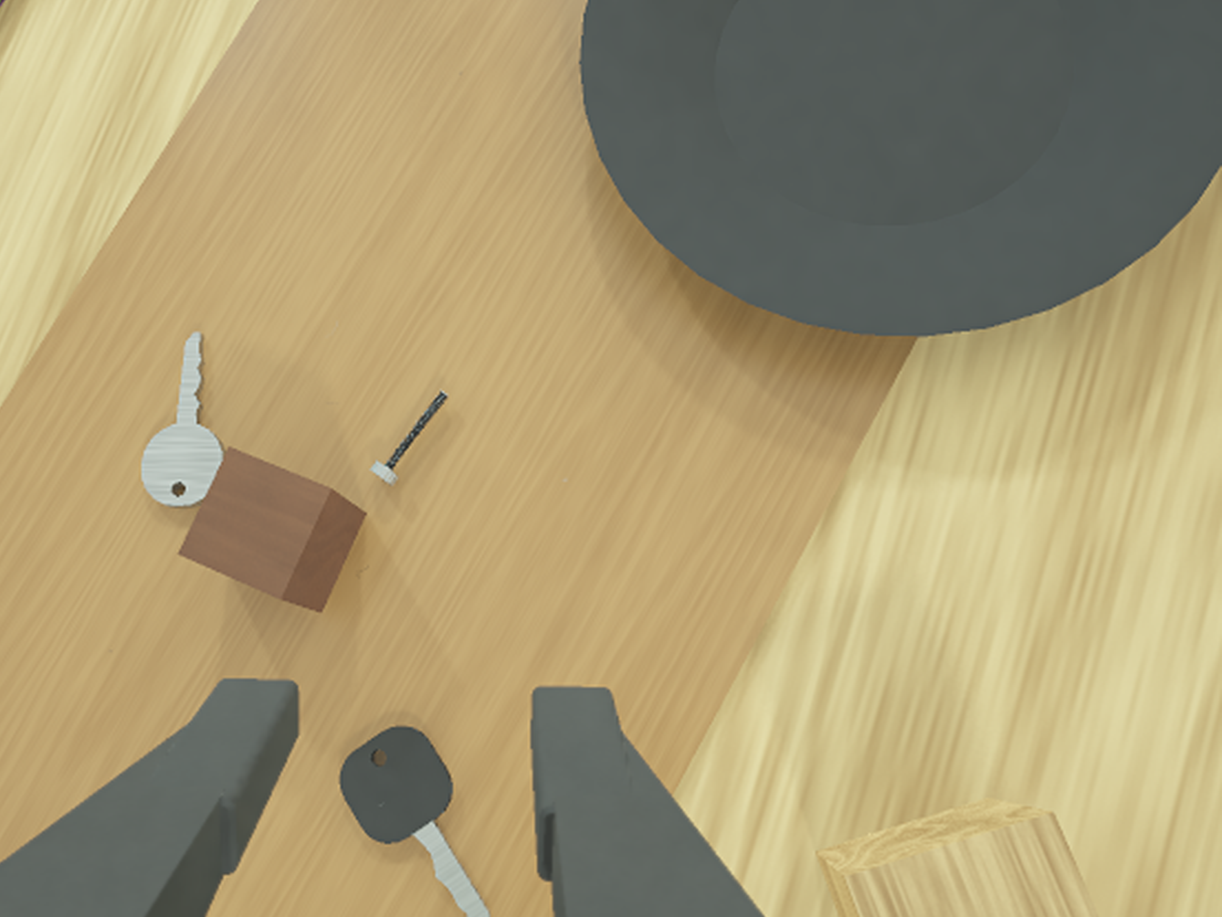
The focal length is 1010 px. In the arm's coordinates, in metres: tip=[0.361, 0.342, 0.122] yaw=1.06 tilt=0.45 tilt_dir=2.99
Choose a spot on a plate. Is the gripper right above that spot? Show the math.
Plate: pixel (907, 144)
Going straight down, the gripper lands at: (538, 719)
Offset right in the picture: about 0.091 m
Offset up in the picture: about 0.145 m
Picture right, in the arm's axes = (cos(yaw), sin(yaw)) = (cos(1.06), sin(1.06)) = (0.489, 0.872)
Picture up, in the arm's axes = (-sin(yaw), cos(yaw)) = (-0.872, 0.489)
Move = offset right * picture right + offset up * picture up = 0.091 * (0.489, 0.872) + 0.145 * (-0.872, 0.489) = (-0.082, 0.150) m
Target = tip + move = (0.361, 0.342) + (-0.082, 0.150) = (0.279, 0.492) m
Length of the move = sqrt((-0.082)^2 + 0.150^2) = 0.171 m
Lined up (within 0.02 m)? 0.171 >= 0.02, so no
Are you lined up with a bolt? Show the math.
Bolt: pixel (407, 443)
Going straight down, the gripper lands at: (538, 719)
Offset right in the picture: about -0.034 m
Offset up in the picture: about 0.069 m
Picture right, in the arm's axes = (cos(yaw), sin(yaw)) = (cos(1.06), sin(1.06)) = (0.489, 0.872)
Picture up, in the arm's axes = (-sin(yaw), cos(yaw)) = (-0.872, 0.489)
Move = offset right * picture right + offset up * picture up = -0.034 * (0.489, 0.872) + 0.069 * (-0.872, 0.489) = (-0.077, 0.004) m
Target = tip + move = (0.361, 0.342) + (-0.077, 0.004) = (0.284, 0.346) m
Length of the move = sqrt((-0.077)^2 + 0.004^2) = 0.077 m
Lined up (within 0.02 m)? 0.077 >= 0.02, so no
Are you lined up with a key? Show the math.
Key: pixel (409, 807)
Going straight down, the gripper lands at: (538, 719)
Offset right in the picture: about -0.031 m
Offset up in the picture: about -0.021 m
Picture right, in the arm's axes = (cos(yaw), sin(yaw)) = (cos(1.06), sin(1.06)) = (0.489, 0.872)
Picture up, in the arm's axes = (-sin(yaw), cos(yaw)) = (-0.872, 0.489)
Move = offset right * picture right + offset up * picture up = -0.031 * (0.489, 0.872) + (-0.021) * (-0.872, 0.489) = (0.003, -0.037) m
Target = tip + move = (0.361, 0.342) + (0.003, -0.037) = (0.364, 0.305) m
Length of the move = sqrt(0.003^2 + (-0.037)^2) = 0.037 m
Lined up (within 0.02 m)? 0.037 >= 0.02, so no
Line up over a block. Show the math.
Block: pixel (272, 531)
Going straight down, the gripper lands at: (538, 719)
Offset right in the picture: about -0.060 m
Offset up in the picture: about 0.042 m
Picture right, in the arm's axes = (cos(yaw), sin(yaw)) = (cos(1.06), sin(1.06)) = (0.489, 0.872)
Picture up, in the arm's axes = (-sin(yaw), cos(yaw)) = (-0.872, 0.489)
Move = offset right * picture right + offset up * picture up = -0.060 * (0.489, 0.872) + 0.042 * (-0.872, 0.489) = (-0.066, -0.032) m
Target = tip + move = (0.361, 0.342) + (-0.066, -0.032) = (0.295, 0.310) m
Length of the move = sqrt((-0.066)^2 + (-0.032)^2) = 0.073 m
Lined up already (within 0.02 m)? 0.073 >= 0.02, so no
